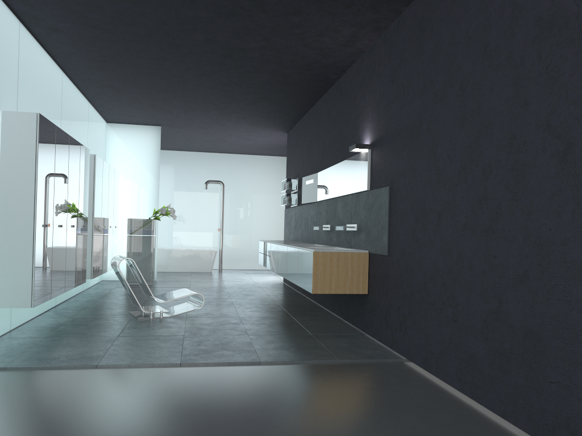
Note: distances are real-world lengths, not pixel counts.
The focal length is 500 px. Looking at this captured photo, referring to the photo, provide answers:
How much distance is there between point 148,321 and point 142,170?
6034mm

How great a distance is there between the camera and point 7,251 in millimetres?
5658

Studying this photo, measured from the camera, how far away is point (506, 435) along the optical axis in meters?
3.36

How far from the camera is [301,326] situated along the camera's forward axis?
6.95 meters

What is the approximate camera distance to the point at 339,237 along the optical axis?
307 inches

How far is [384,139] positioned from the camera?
6.07 m

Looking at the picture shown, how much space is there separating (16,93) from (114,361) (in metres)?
3.56

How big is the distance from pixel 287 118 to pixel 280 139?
2.52 m

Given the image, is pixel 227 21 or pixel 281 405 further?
pixel 227 21

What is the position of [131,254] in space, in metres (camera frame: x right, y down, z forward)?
(-3.61, 0.58, 11.36)

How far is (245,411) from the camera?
145 inches

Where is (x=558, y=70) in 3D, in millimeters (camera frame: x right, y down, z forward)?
(1669, -990, 3138)

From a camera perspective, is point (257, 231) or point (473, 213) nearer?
point (473, 213)

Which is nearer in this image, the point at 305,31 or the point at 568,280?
the point at 568,280

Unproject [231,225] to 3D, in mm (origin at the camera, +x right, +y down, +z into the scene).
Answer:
(-1931, -126, 16386)

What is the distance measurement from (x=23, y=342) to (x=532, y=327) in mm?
5086

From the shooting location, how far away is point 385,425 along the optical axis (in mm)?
3486

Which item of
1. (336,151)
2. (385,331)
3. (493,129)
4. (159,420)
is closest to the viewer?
(159,420)

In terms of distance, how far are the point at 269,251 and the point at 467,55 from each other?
6465 millimetres

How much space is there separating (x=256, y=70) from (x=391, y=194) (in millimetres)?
3346

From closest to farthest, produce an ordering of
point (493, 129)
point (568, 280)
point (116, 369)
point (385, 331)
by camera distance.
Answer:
1. point (568, 280)
2. point (493, 129)
3. point (116, 369)
4. point (385, 331)

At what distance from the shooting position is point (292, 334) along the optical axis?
6.37 metres

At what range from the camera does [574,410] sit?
2.93 meters
